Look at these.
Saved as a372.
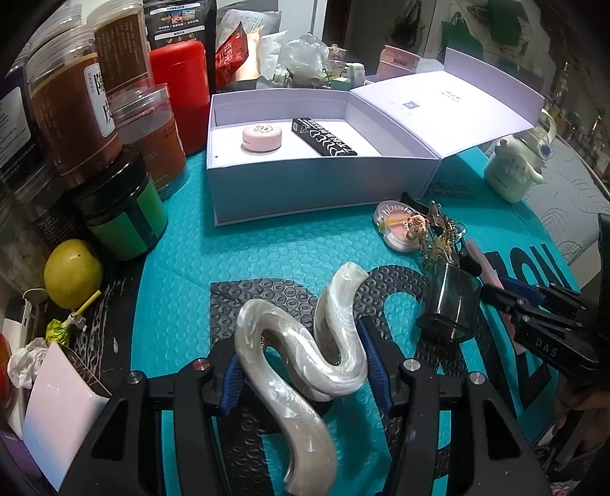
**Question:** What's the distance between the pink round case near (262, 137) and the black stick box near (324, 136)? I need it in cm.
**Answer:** 7.6 cm

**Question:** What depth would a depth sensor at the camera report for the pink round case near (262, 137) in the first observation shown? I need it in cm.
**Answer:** 24.5 cm

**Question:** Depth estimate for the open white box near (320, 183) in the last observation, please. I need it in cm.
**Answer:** 18.6 cm

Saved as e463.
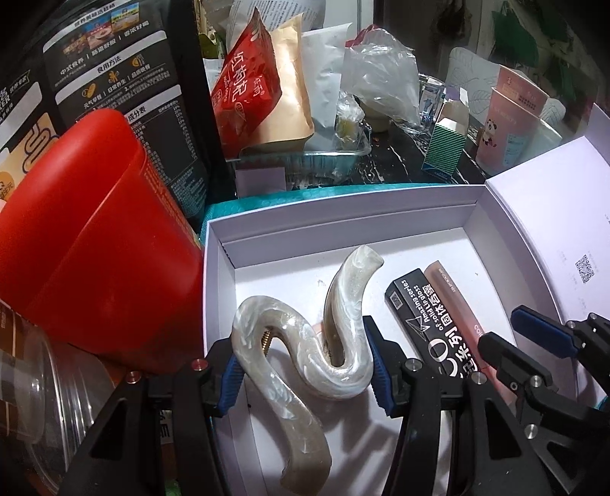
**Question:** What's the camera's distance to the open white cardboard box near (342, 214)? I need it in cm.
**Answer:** 15.2 cm

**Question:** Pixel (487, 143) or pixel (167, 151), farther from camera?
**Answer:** pixel (487, 143)

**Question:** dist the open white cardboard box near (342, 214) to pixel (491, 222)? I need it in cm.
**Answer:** 13.4 cm

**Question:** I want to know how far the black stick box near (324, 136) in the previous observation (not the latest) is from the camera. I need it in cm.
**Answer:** 26.1 cm

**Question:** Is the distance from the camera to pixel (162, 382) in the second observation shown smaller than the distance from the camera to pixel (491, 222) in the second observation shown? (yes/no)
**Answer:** yes

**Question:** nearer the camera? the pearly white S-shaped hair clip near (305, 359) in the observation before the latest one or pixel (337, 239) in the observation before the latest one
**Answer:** the pearly white S-shaped hair clip near (305, 359) in the observation before the latest one

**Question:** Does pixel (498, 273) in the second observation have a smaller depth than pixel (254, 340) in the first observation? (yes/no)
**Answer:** no

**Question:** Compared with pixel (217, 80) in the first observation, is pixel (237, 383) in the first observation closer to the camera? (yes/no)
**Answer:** yes

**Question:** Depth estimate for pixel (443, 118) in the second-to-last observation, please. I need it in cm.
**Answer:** 21.9 cm

